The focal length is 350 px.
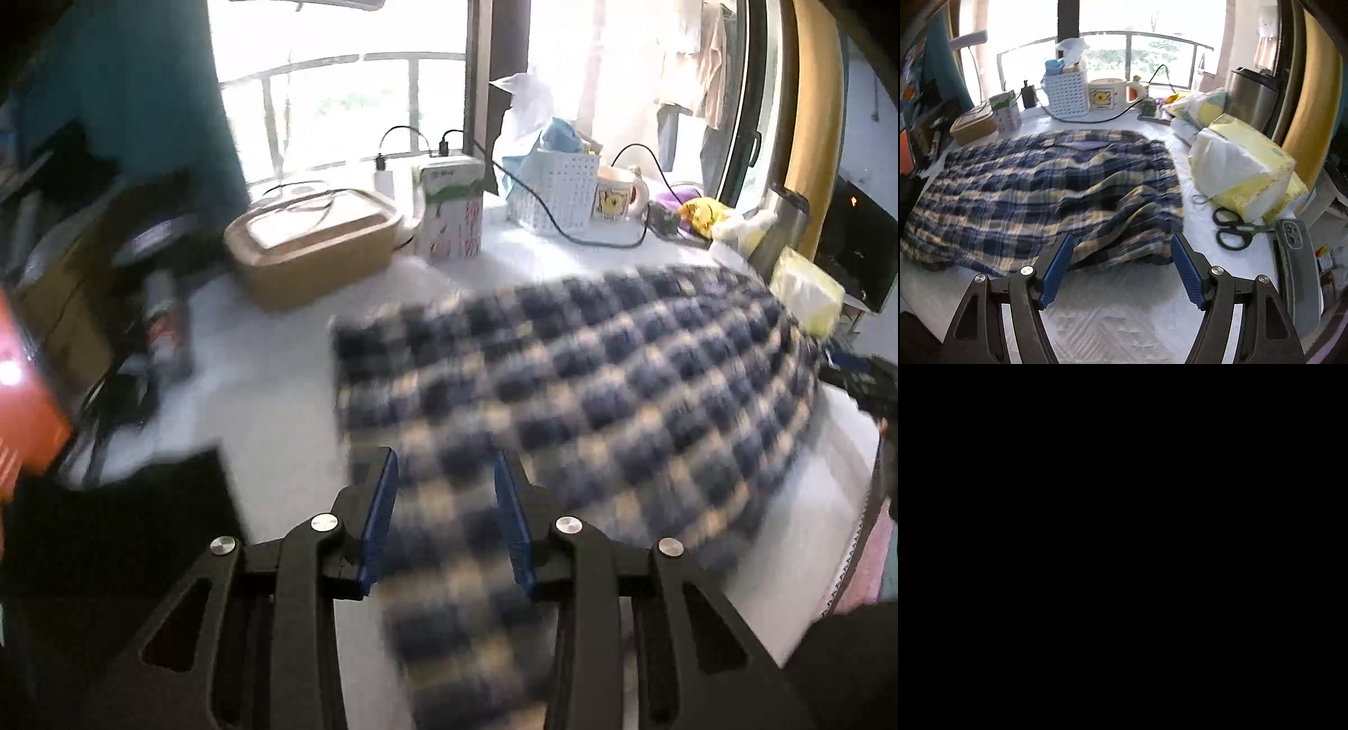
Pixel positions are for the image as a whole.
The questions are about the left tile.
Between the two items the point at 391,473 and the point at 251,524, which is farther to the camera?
the point at 251,524

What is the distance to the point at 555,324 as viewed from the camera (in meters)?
0.26

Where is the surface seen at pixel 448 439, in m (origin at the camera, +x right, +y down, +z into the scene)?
(0.001, 0.038, 0.193)

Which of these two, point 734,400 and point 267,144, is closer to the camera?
point 734,400

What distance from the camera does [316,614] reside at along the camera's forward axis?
5.0 centimetres

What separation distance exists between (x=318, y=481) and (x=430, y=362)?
0.346ft

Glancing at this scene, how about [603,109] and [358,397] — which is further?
[603,109]

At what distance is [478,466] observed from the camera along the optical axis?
0.593 ft

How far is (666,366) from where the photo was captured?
0.735ft

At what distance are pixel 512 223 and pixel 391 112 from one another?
1670 millimetres

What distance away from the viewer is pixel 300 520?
165 mm

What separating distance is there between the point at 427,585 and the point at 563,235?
0.40m

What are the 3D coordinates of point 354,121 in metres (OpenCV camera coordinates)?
(-0.499, -1.355, 1.466)

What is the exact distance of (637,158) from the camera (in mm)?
1725

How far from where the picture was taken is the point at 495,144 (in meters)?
0.38

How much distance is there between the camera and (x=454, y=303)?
0.867 ft

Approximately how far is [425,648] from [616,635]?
4.47 inches

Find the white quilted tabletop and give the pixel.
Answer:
(270,382)
